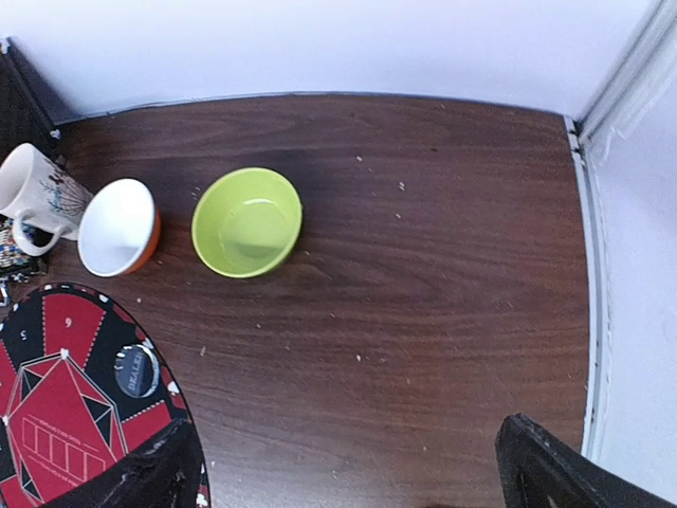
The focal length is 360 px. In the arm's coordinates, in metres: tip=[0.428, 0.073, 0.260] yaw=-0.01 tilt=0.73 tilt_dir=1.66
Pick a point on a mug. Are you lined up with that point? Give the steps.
Mug: pixel (40, 196)
Spot straight below the gripper: (372, 388)
Error right in the image ≈ -0.370 m
Error up in the image ≈ 0.188 m
Image right, in the arm's axes = (cos(yaw), sin(yaw)) = (cos(-0.01), sin(-0.01)) = (1.000, -0.010)
Image up, in the arm's axes = (-sin(yaw), cos(yaw)) = (0.010, 1.000)
Move = error right × image right + error up × image up = -0.370 × (1.000, -0.010) + 0.188 × (0.010, 1.000) = (-0.368, 0.192) m
New position = tip + move = (0.428, 0.073) + (-0.368, 0.192) = (0.060, 0.265) m
Length of the move = √((-0.368)² + 0.192²) = 0.415 m
Lined up (within 0.02 m)? 0.415 ≥ 0.02, so no
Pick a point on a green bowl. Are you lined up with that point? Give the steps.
Green bowl: pixel (248, 217)
Spot straight below the gripper: (372, 388)
Error right in the image ≈ -0.127 m
Error up in the image ≈ 0.178 m
Image right, in the arm's axes = (cos(yaw), sin(yaw)) = (cos(-0.01), sin(-0.01)) = (1.000, -0.010)
Image up, in the arm's axes = (-sin(yaw), cos(yaw)) = (0.010, 1.000)
Move = error right × image right + error up × image up = -0.127 × (1.000, -0.010) + 0.178 × (0.010, 1.000) = (-0.125, 0.179) m
New position = tip + move = (0.428, 0.073) + (-0.125, 0.179) = (0.303, 0.252) m
Length of the move = √((-0.125)² + 0.179²) = 0.218 m
Lined up (within 0.02 m)? 0.218 ≥ 0.02, so no
